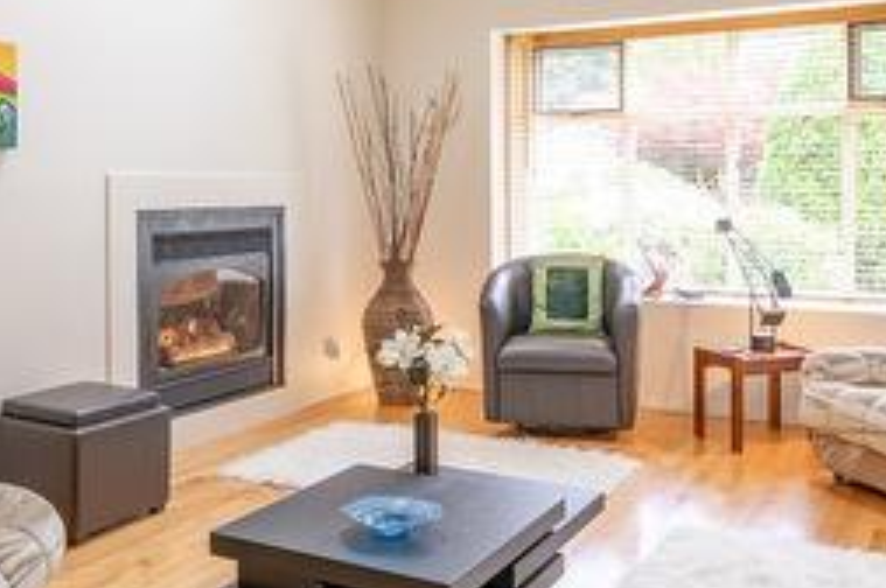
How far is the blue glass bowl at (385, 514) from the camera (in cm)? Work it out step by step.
Edges: (341, 511), (442, 511)
True span: about 26.8 cm
Apparent span = 442 - 341 = 101 px
Focal length: about 950 px
Depth = focal length * true span / apparent span = 950 * 26.8 / 101 = 252.1 cm
